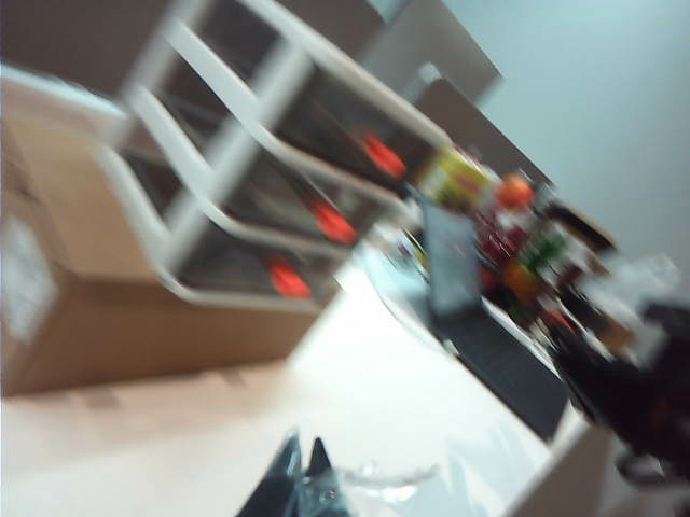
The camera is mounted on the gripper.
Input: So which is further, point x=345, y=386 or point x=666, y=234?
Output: Point x=666, y=234.
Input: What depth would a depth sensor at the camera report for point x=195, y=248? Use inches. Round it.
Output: Approximately 11 in.
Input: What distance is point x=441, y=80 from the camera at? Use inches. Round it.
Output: Approximately 44 in.
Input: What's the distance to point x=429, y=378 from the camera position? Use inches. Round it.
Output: Approximately 24 in.
